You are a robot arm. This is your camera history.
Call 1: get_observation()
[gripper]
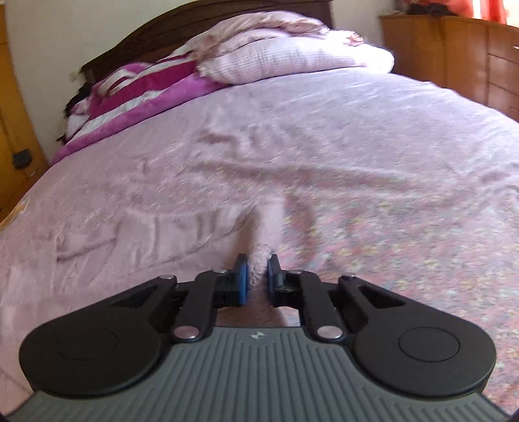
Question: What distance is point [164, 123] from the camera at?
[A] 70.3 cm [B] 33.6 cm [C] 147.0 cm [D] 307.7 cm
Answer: [A] 70.3 cm

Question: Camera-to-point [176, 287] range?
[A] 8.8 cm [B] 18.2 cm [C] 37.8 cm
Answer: [A] 8.8 cm

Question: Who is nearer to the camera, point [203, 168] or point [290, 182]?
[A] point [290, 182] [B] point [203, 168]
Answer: [A] point [290, 182]

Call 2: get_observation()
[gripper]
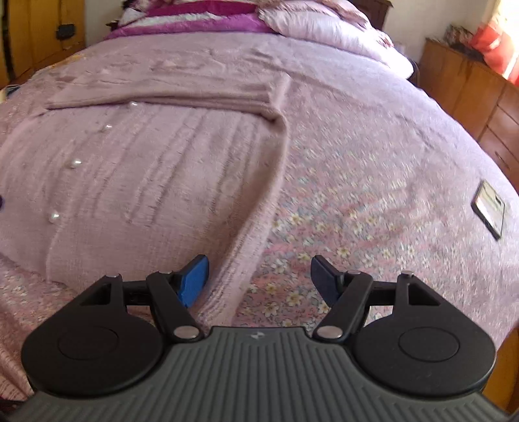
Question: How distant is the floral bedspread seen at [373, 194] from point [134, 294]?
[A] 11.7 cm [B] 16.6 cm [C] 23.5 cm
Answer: [C] 23.5 cm

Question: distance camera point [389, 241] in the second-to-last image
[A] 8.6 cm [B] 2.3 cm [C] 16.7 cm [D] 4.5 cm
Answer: [C] 16.7 cm

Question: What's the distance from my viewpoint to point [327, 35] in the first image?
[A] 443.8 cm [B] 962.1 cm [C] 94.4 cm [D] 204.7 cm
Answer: [C] 94.4 cm

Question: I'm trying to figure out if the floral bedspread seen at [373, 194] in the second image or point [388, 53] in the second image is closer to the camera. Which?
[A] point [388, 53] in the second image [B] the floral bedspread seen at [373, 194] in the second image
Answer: [B] the floral bedspread seen at [373, 194] in the second image

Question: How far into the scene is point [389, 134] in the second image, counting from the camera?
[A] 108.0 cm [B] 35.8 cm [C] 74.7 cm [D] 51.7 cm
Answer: [B] 35.8 cm

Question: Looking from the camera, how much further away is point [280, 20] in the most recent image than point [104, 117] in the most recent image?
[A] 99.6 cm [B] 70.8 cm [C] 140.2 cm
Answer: [B] 70.8 cm

